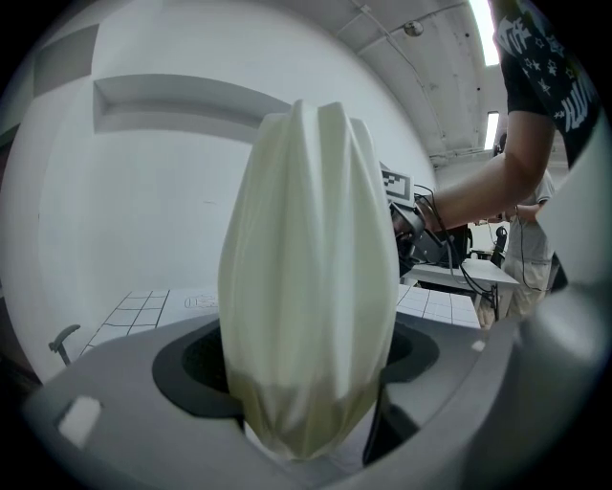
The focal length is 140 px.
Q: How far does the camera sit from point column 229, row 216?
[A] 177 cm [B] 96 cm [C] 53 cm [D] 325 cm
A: [C] 53 cm
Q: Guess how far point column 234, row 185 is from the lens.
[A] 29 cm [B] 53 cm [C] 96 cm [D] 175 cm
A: [B] 53 cm
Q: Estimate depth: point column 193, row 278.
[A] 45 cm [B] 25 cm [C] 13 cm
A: [A] 45 cm
